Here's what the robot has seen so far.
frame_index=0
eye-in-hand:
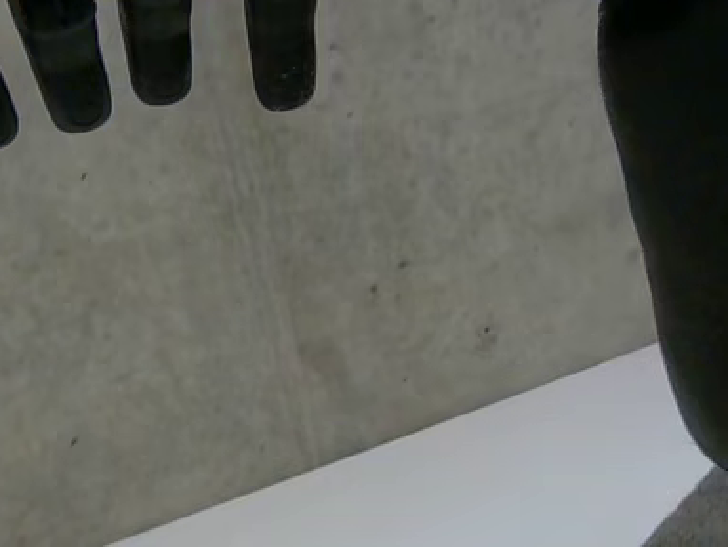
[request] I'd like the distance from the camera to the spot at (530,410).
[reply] 747 millimeters
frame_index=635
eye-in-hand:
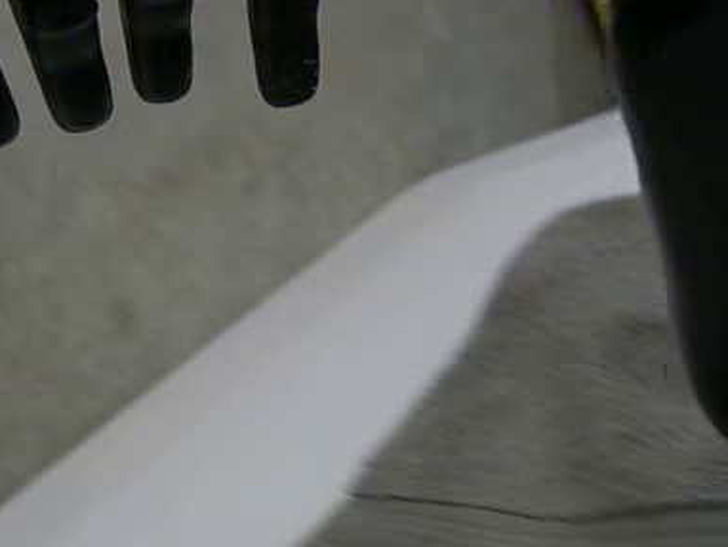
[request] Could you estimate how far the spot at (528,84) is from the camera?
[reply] 1179 millimeters
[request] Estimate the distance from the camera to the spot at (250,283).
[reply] 774 millimeters
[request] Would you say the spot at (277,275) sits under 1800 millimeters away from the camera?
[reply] Yes
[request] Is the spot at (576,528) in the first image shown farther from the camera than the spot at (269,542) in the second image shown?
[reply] Yes
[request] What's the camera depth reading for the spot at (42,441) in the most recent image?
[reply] 602 millimeters
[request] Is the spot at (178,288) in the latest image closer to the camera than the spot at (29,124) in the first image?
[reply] No
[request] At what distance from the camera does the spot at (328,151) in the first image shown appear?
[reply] 709 millimeters
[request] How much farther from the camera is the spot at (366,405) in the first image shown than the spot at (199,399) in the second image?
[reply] 142 millimeters
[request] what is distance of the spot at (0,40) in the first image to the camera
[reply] 594 millimeters
